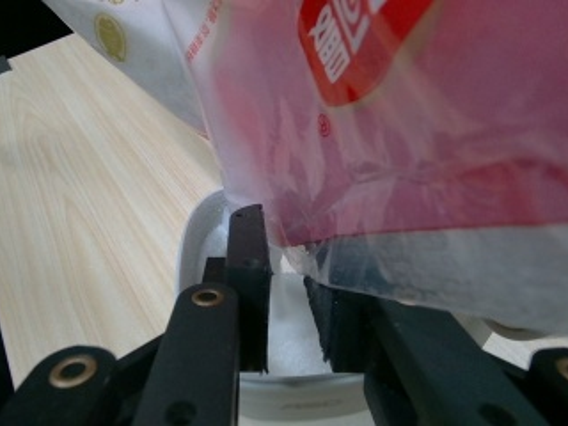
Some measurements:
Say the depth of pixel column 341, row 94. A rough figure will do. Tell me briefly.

Estimated at 0.06 m.

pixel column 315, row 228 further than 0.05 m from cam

Yes

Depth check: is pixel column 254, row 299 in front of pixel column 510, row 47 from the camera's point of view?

No

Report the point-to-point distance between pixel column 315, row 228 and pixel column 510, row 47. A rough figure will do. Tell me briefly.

Best guess: 0.05 m.

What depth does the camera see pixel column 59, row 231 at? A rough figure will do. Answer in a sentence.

That's 0.27 m.

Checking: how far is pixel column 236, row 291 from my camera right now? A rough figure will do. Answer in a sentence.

The camera is 0.08 m from pixel column 236, row 291.

